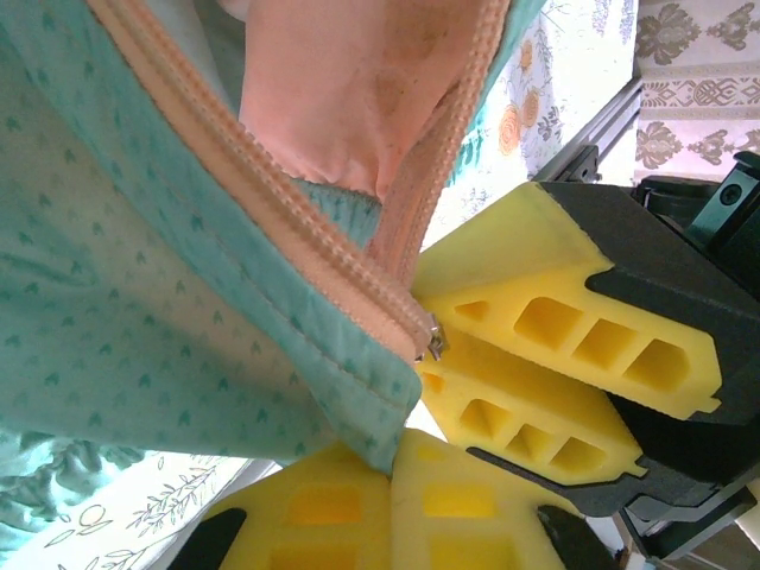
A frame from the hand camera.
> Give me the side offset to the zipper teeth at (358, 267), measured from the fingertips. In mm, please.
6 to the left
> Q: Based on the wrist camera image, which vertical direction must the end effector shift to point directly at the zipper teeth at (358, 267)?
up
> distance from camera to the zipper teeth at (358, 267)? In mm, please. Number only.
69
